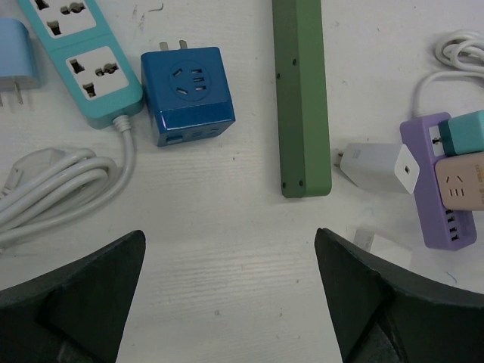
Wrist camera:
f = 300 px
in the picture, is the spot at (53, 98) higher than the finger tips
yes
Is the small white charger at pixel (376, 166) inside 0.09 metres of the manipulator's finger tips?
no
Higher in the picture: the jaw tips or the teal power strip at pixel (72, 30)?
the teal power strip at pixel (72, 30)
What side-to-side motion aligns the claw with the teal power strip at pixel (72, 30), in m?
left 0.12 metres
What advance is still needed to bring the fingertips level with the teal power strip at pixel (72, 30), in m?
about 0.15 metres
